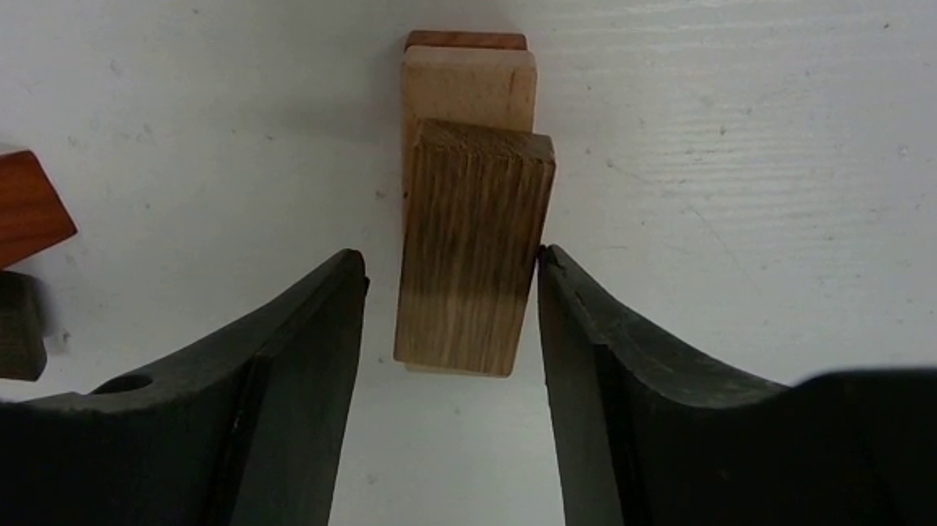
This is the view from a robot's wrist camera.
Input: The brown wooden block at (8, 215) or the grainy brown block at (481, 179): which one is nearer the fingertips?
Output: grainy brown block
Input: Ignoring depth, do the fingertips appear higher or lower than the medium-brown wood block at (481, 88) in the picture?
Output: lower
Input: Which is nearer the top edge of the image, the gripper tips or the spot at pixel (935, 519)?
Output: the gripper tips
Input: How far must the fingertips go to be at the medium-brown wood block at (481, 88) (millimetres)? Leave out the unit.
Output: 40
